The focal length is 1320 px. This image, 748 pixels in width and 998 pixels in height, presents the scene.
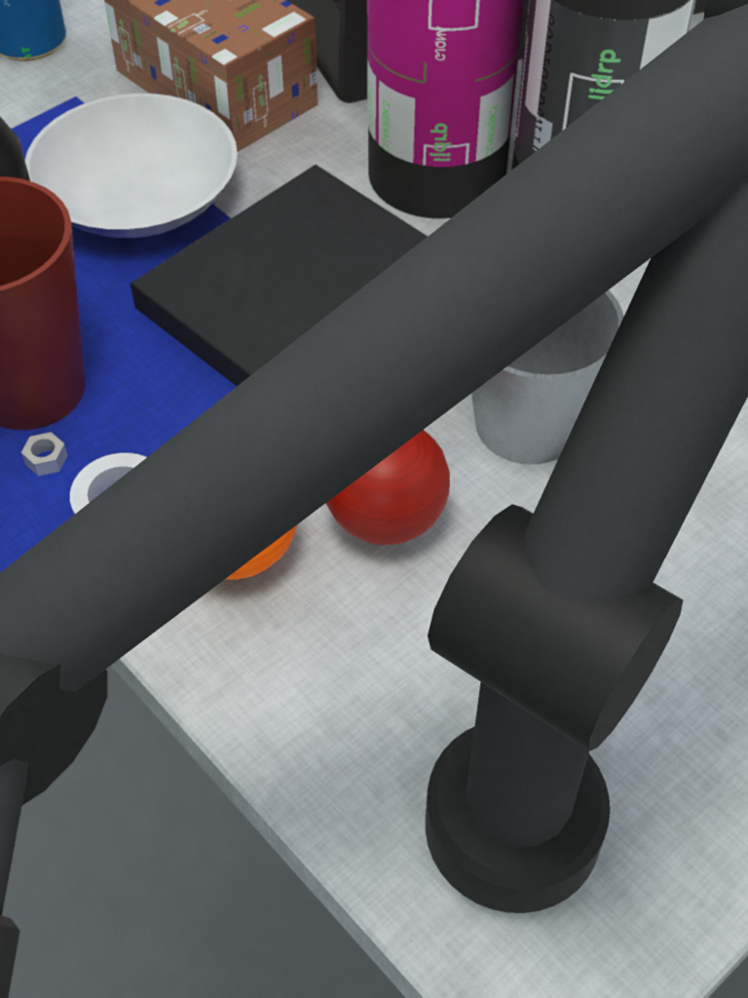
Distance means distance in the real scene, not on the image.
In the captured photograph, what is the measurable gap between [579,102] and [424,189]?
0.12 metres

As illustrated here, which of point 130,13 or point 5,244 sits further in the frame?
point 130,13

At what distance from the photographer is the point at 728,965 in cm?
53.8

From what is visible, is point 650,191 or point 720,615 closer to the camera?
point 650,191

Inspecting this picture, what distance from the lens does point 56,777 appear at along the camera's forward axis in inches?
16.94

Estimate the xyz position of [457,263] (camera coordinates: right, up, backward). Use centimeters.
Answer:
(2.3, 6.5, -36.4)

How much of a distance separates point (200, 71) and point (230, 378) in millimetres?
225

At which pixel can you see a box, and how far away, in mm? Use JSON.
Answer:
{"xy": [221, 57], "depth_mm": 801}

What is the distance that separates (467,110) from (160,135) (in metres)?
0.21

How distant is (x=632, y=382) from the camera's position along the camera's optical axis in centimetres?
38.9

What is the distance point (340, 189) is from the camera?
0.80 m

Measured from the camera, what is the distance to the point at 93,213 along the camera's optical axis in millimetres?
807

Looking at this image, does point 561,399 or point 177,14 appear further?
point 177,14

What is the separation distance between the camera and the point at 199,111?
2.712ft

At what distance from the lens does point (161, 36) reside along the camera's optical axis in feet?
2.74

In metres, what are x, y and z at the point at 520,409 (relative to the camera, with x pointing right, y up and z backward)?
(0.072, 0.044, -0.651)

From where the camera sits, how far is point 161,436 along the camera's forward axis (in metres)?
0.70

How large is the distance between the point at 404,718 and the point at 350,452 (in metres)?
0.25
